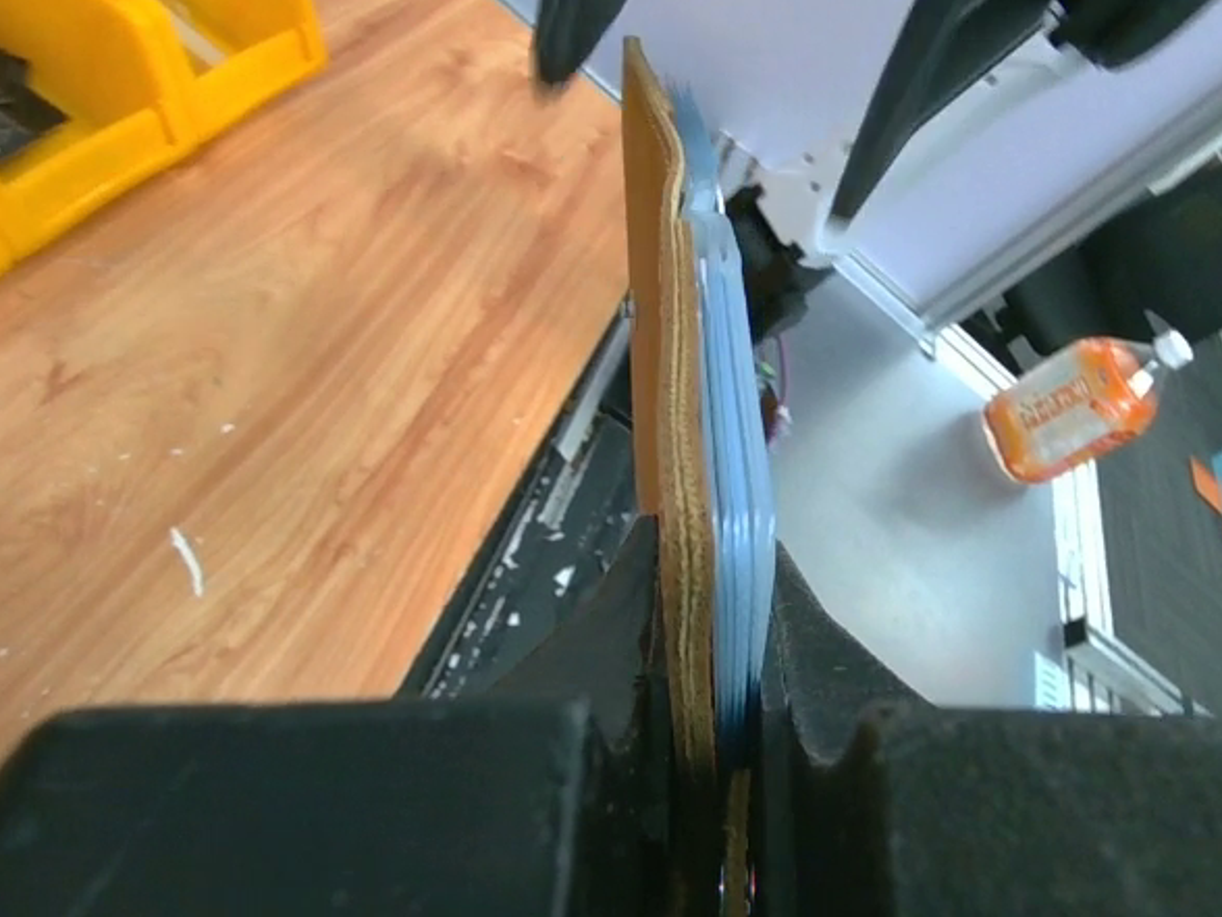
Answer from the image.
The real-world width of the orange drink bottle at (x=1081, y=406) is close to 10.5 cm.
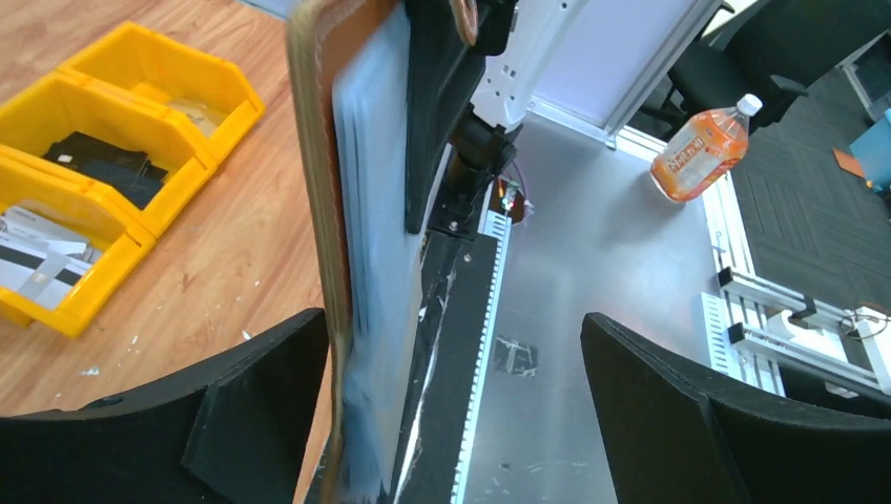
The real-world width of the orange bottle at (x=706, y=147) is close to 10.5 cm.
